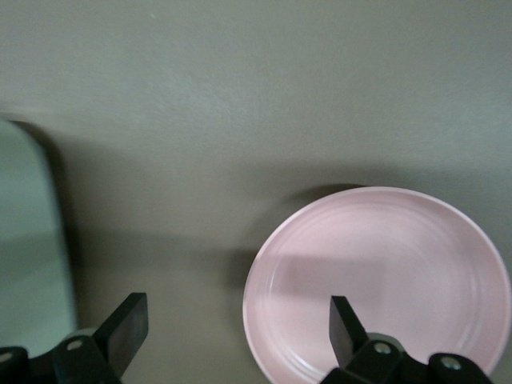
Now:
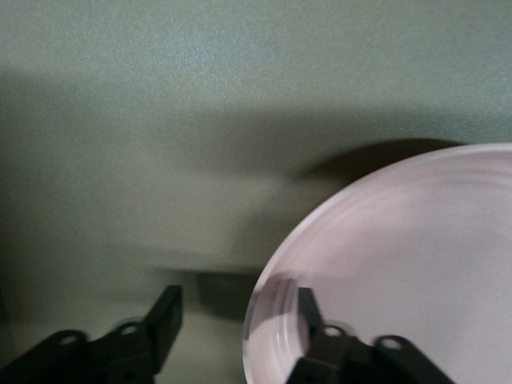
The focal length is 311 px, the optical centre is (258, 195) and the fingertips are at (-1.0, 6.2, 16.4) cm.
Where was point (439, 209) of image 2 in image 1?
[358, 223]
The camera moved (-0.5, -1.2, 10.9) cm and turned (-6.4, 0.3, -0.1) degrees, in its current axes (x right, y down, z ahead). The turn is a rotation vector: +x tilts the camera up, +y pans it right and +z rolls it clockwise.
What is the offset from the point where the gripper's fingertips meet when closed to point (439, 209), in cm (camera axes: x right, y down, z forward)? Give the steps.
In image 1: (358, 223)
Lens distortion: small
Without the rotation = (358, 223) rotated by (6.4, -0.3, 0.1) degrees = (356, 188)
Disparity in x = 356 - 439 = -83 px
Pixels from centre = 356 - 258 = 98 px
Depth = (focal length * move right - pixels from centre * move ahead) / disparity = (311 * (-0.5) - 98 * 10.9) / (-83) = (-155.5 - 1068.2) / (-83) = -1223.7 / (-83) = 14.7 cm
Right of the camera = (x - centre x) * depth / focal length = (439 - 258) * 14.7 / 311 = 8.6 cm
Down from the camera = (y - centre y) * depth / focal length = (209 - 195) * 14.7 / 311 = 0.7 cm
From the fingertips = (right, down, depth) - fingertips = (8.6, 0.7, 14.7) - (-1.0, 6.2, 16.4) = (9.6, -5.5, -1.7) cm
If I closed now, would that point be between the fingertips? no
